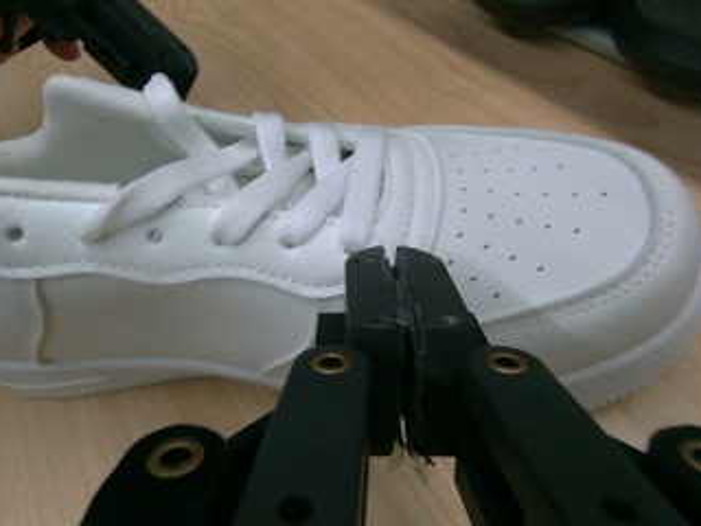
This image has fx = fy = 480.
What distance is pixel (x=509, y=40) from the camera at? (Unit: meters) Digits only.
0.260
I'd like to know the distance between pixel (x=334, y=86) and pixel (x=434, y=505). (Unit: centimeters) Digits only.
22.1
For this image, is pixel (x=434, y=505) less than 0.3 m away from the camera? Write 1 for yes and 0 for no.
1
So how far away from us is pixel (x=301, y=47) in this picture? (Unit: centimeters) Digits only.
30.7
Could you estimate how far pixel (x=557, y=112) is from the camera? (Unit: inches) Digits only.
8.8
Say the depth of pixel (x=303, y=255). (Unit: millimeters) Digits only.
121
